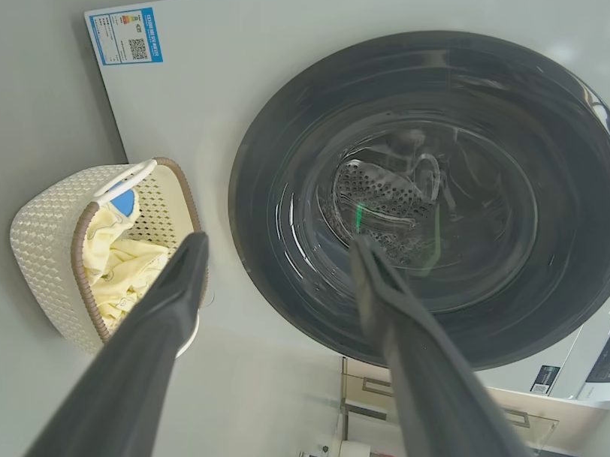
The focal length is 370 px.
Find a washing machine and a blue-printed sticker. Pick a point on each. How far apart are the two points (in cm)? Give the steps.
Washing machine: pixel (469, 112), depth ~ 39.6 cm
Blue-printed sticker: pixel (125, 29), depth ~ 47.4 cm
Gap in the image plane ~ 42.0 cm
Depth gap = 47.4 - 39.6 = 7.8 cm
Distance = sqrt(gap in the image plane**2 + depth gap**2) = sqrt(42.0**2 + 7.8**2) = 42.7 cm
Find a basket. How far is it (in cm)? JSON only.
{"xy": [52, 220], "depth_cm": 40.1}
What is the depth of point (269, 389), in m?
1.537
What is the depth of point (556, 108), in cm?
34.8
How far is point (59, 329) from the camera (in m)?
0.451
